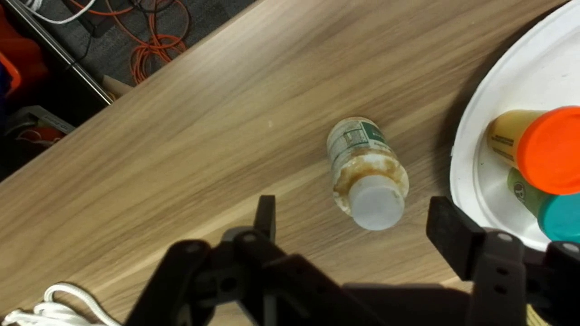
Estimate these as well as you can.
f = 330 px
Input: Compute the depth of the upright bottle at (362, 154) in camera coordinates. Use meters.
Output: About 0.18 meters.
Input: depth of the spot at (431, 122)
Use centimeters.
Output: About 24 centimeters.
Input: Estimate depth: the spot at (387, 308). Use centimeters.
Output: About 9 centimeters.
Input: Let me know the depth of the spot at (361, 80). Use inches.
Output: About 9 inches.
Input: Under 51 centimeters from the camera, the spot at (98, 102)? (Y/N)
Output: N.
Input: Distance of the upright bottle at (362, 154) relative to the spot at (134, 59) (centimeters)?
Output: About 136 centimeters.
